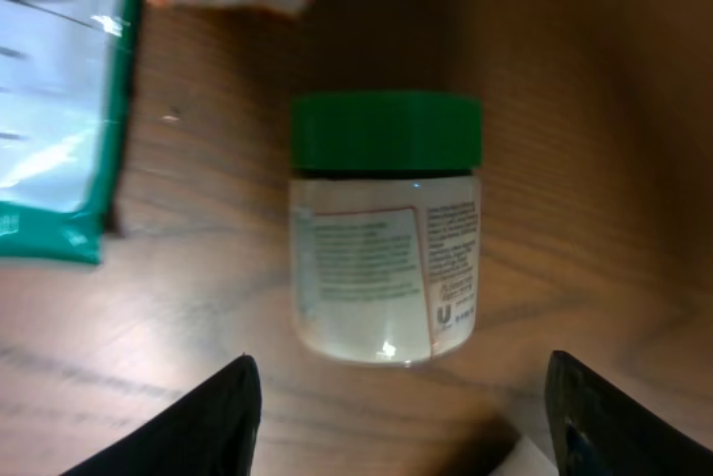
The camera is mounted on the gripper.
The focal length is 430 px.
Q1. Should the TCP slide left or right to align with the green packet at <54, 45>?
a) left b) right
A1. a)

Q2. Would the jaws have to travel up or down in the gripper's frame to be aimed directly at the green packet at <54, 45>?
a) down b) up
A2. b)

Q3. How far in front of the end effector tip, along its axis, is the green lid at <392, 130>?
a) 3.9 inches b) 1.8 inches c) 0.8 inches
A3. b)

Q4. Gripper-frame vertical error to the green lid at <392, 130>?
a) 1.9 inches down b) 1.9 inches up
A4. b)

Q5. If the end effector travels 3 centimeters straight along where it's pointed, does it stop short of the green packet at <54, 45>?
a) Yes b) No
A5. a)

